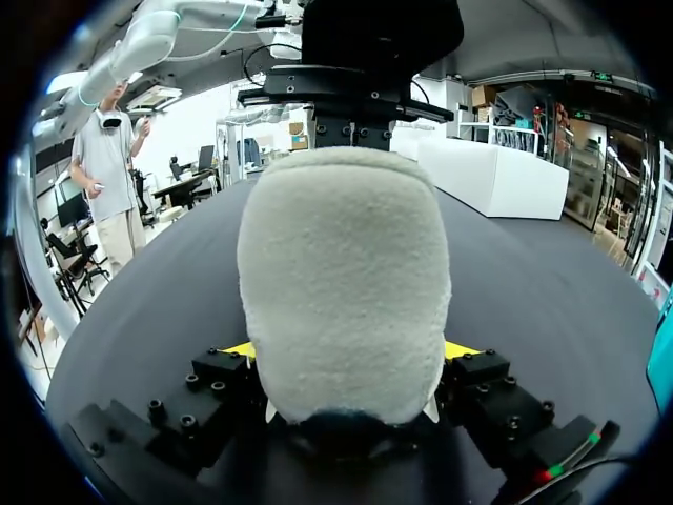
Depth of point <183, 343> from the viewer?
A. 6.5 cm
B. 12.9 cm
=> B
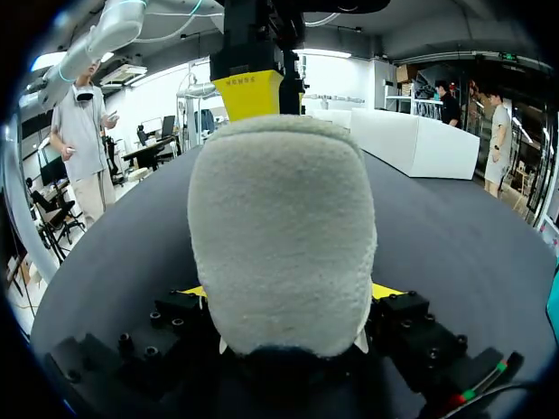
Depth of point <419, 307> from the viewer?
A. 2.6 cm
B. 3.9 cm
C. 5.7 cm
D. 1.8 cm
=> C
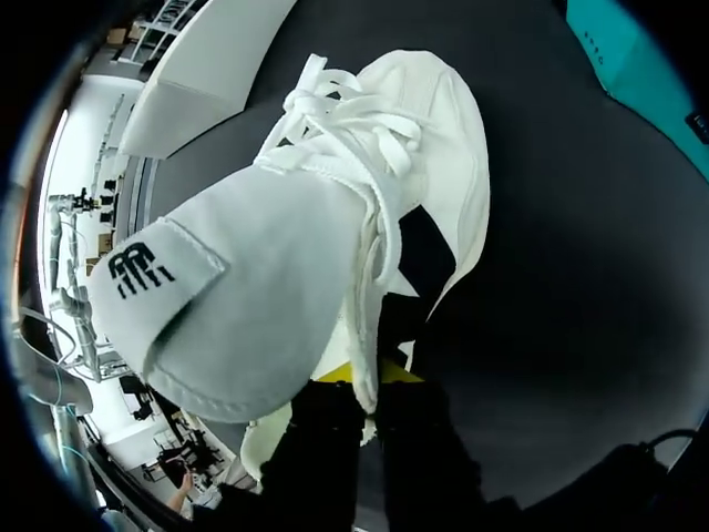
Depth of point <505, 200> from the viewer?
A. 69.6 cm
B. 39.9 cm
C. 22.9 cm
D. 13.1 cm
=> D
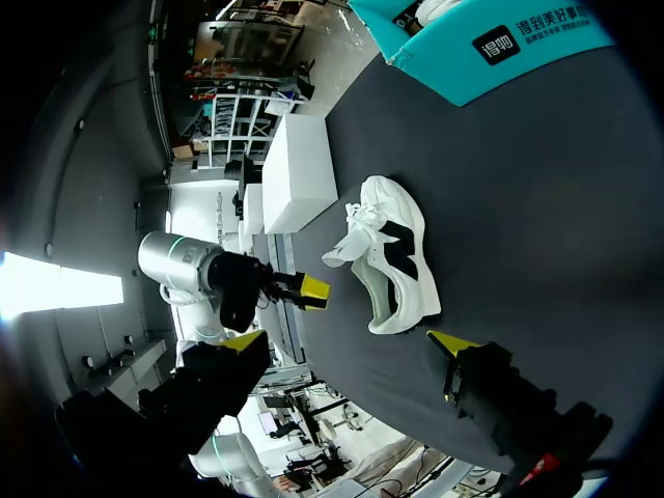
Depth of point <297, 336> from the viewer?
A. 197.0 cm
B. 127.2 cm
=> B
